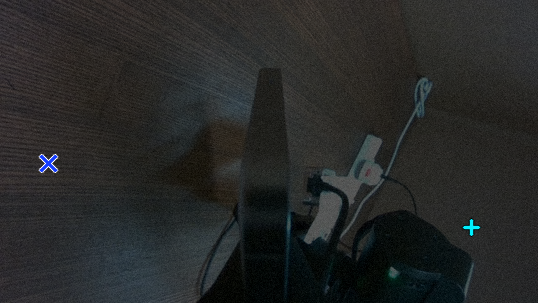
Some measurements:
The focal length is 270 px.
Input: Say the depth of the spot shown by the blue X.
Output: approximately 17.1 cm
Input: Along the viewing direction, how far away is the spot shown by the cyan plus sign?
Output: approximately 79.3 cm
